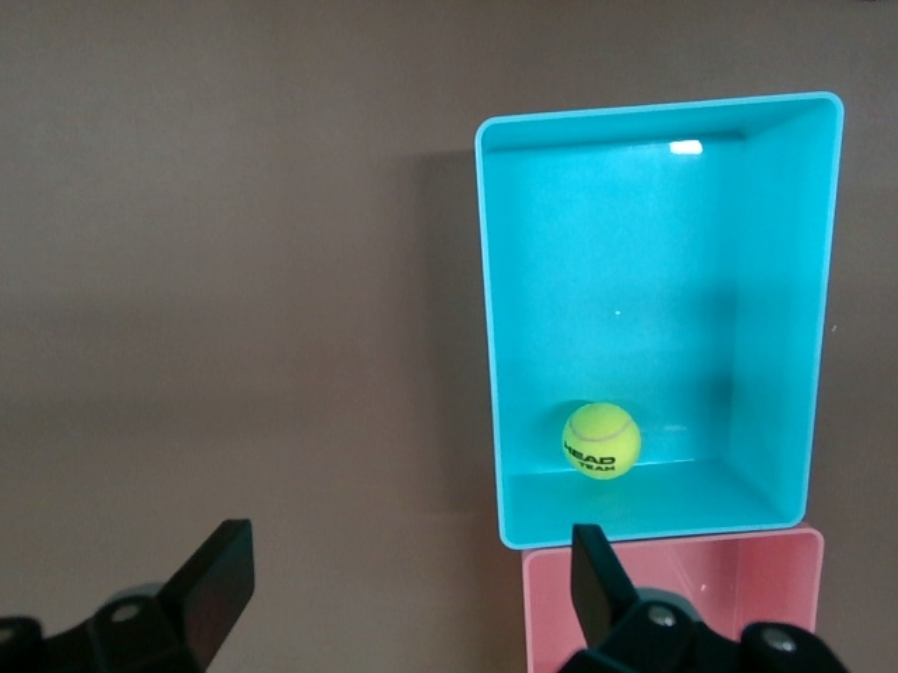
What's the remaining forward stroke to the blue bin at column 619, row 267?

32.1 cm

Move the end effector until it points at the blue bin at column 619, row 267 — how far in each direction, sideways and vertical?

16.0 cm right and 8.6 cm up

